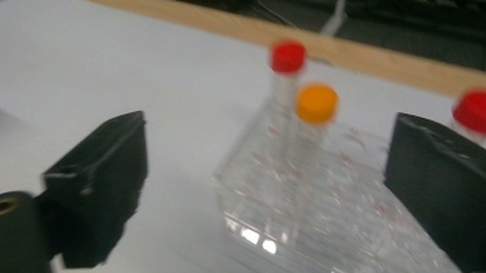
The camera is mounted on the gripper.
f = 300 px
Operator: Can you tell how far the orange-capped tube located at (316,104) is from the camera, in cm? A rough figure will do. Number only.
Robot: 15
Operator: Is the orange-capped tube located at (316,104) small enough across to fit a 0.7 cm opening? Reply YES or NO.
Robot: NO
